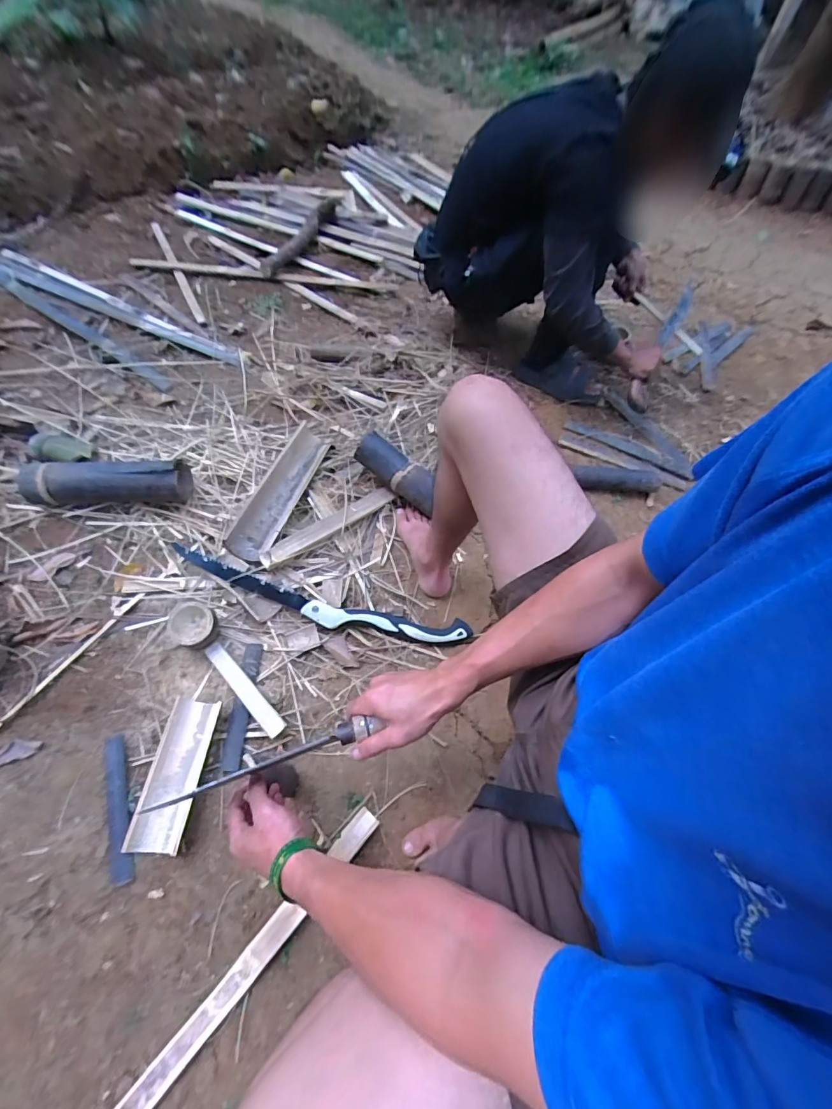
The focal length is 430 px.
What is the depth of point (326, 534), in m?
0.946
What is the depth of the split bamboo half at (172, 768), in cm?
68.9
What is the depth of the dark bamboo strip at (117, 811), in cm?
67.5
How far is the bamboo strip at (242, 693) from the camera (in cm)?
77.2
